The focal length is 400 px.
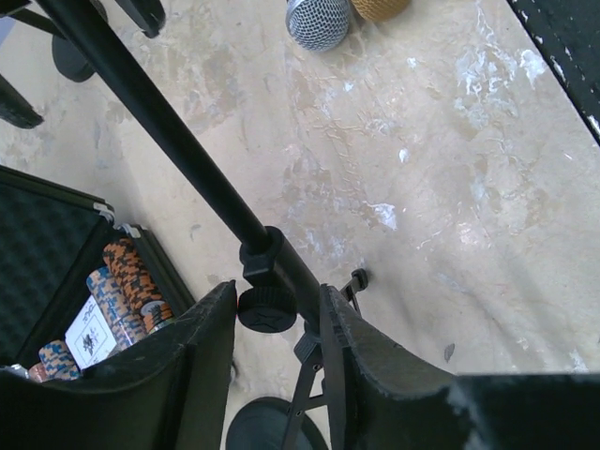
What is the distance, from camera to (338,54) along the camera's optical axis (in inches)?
13.37

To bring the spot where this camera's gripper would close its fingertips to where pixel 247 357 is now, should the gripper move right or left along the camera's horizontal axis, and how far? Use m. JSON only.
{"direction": "left", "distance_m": 0.043}

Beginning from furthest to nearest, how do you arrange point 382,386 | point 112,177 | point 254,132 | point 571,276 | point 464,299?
point 112,177
point 254,132
point 464,299
point 571,276
point 382,386

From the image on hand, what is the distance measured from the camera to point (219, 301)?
12.1 cm

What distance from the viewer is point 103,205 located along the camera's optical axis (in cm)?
42.9

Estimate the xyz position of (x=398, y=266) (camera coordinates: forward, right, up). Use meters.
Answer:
(0.310, 0.076, -0.032)

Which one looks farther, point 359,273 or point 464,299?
point 359,273

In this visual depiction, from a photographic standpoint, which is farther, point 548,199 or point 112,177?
point 112,177

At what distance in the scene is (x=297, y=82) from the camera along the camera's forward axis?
0.361m

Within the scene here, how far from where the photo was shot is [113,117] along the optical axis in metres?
0.502

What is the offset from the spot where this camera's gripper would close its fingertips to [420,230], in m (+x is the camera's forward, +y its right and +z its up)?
(0.154, 0.099, 0.022)

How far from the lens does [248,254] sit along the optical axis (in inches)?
6.04

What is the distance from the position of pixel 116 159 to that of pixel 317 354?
1.326 feet

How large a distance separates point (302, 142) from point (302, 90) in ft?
0.154

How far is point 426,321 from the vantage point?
29.9cm

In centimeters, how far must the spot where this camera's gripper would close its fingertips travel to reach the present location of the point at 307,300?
2.6

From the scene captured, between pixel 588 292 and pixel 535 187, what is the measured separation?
0.239 feet

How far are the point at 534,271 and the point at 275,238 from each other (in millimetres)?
197

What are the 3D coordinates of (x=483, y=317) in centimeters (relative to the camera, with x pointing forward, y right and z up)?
(27.8, 12.7, -6.4)

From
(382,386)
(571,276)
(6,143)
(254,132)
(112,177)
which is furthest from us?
(6,143)

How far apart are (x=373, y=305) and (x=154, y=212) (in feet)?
0.906

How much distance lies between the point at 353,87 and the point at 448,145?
3.67 inches

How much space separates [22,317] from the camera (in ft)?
1.638

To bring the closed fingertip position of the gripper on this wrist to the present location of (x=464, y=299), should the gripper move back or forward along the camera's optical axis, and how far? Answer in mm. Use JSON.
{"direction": "forward", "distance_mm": 137}

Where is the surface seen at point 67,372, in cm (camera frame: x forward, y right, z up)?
(48.6, -28.4, -18.0)

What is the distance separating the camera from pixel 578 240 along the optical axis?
250mm

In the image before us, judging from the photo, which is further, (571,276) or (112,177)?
(112,177)
